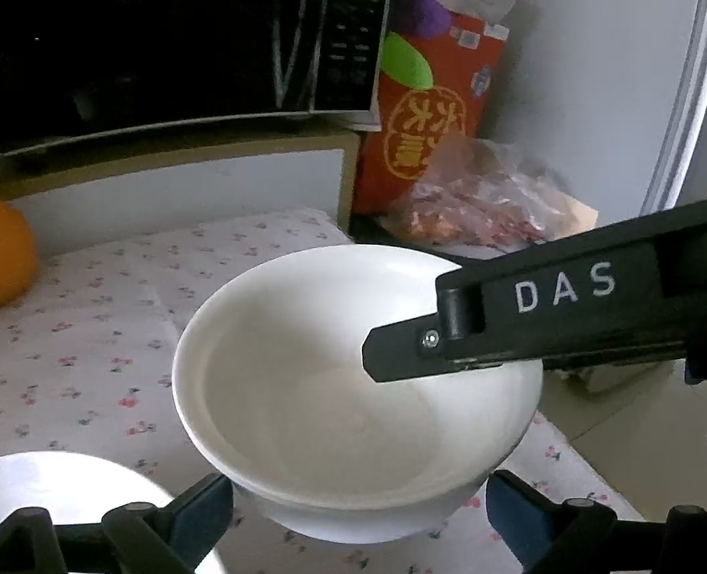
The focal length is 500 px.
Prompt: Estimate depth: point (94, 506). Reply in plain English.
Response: The z-distance from the camera to point (94, 506) is 19 centimeters.

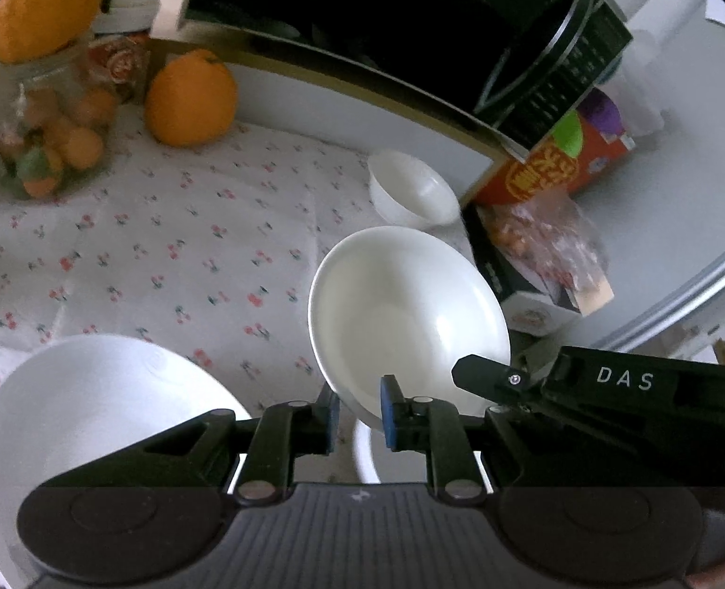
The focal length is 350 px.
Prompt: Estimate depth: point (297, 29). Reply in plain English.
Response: The z-distance from the camera to point (297, 29) is 26 centimeters.

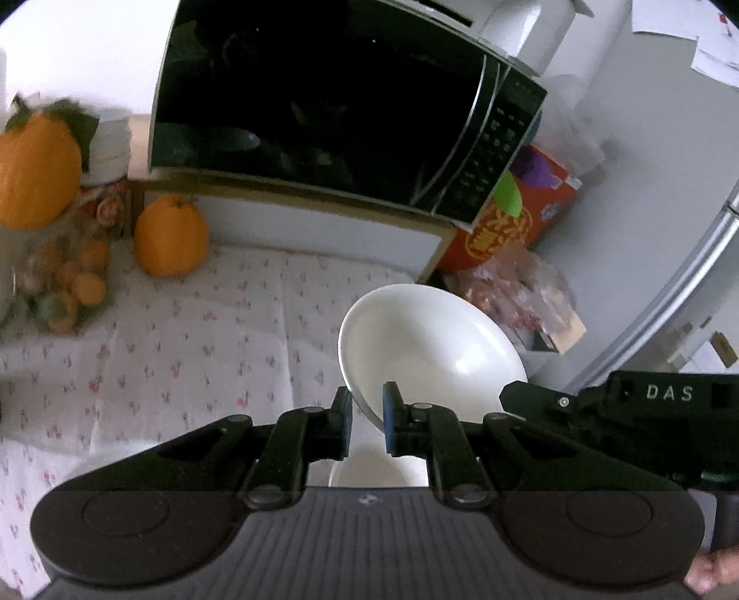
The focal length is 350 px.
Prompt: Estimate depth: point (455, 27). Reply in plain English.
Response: The z-distance from the camera to point (455, 27) is 27 centimeters.

